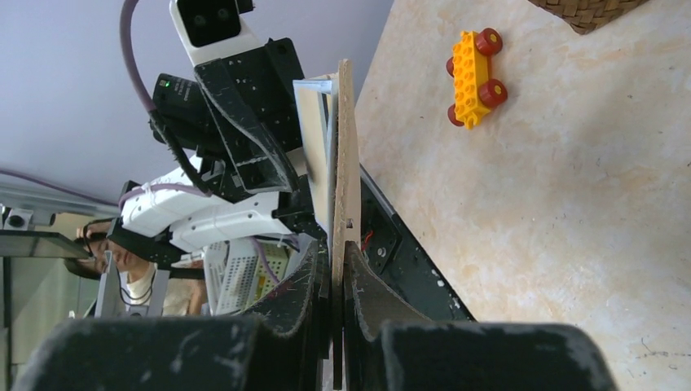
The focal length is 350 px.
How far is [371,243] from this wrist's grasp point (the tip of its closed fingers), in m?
0.396

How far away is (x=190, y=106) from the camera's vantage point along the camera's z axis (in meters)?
0.323

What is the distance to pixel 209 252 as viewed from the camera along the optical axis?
3.901ft

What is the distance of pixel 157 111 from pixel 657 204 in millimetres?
388

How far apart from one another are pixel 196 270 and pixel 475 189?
4.092 feet

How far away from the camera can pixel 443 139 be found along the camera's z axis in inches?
17.42

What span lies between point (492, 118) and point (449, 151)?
0.227ft

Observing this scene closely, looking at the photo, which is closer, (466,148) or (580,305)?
(580,305)

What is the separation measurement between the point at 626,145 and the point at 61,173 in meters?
0.894

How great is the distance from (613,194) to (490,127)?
0.147 meters

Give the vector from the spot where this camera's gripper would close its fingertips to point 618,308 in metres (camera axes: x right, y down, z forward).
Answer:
(0.187, 0.054, 0.084)

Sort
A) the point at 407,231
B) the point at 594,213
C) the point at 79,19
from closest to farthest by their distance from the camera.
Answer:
1. the point at 594,213
2. the point at 407,231
3. the point at 79,19

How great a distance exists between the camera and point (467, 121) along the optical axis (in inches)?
14.68

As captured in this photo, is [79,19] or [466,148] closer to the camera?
[466,148]

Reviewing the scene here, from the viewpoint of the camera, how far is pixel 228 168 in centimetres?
38.0

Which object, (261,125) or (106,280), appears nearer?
(261,125)

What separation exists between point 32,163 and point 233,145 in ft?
2.170

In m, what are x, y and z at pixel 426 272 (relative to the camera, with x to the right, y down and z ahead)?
(0.097, 0.090, 0.423)

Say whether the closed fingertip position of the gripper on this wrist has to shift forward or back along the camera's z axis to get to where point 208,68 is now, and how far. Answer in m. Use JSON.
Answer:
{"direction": "forward", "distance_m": 0.105}

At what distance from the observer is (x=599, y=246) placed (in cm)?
25.2

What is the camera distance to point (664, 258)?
0.709 ft

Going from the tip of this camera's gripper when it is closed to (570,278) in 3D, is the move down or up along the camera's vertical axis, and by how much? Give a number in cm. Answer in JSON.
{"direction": "down", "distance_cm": 4.1}

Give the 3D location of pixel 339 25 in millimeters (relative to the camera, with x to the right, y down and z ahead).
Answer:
(-13, -345, 702)

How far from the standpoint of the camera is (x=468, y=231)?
1.227ft

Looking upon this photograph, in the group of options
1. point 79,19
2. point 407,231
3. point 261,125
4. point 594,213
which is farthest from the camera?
point 79,19

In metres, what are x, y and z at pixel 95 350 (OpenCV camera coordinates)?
(-0.023, 0.014, 0.031)

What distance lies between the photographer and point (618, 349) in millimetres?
229
